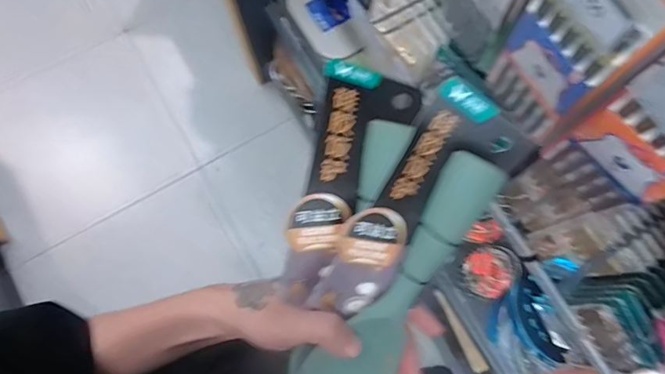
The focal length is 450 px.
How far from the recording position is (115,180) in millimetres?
2097

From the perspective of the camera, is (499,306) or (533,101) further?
(499,306)

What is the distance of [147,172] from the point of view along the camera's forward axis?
6.928 feet

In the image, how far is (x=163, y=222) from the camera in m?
1.68

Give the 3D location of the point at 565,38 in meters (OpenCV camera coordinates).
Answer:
(0.232, -0.147, 0.454)

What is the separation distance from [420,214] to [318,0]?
1068 mm

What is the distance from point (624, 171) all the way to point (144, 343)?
0.51 metres

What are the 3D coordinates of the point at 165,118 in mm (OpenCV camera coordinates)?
(-742, -303, 2041)

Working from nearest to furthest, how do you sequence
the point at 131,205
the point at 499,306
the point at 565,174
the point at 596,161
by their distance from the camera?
1. the point at 596,161
2. the point at 565,174
3. the point at 499,306
4. the point at 131,205

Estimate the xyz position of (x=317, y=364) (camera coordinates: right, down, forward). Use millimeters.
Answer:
(-10, 121, 299)

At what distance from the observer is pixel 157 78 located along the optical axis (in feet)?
6.45

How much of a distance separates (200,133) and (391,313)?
6.280ft

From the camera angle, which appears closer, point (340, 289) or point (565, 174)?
point (340, 289)

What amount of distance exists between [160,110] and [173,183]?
0.53 m

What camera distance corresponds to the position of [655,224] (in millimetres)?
649

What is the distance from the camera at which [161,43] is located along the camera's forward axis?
188.7 centimetres

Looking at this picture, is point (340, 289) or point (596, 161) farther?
point (596, 161)

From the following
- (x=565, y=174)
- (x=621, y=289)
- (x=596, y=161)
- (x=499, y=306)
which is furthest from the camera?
(x=499, y=306)

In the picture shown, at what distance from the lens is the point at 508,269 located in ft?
3.26

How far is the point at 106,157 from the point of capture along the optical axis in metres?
2.06

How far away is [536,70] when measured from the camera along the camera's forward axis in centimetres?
52.0

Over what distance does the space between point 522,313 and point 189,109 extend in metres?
1.59

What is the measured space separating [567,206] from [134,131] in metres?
1.84
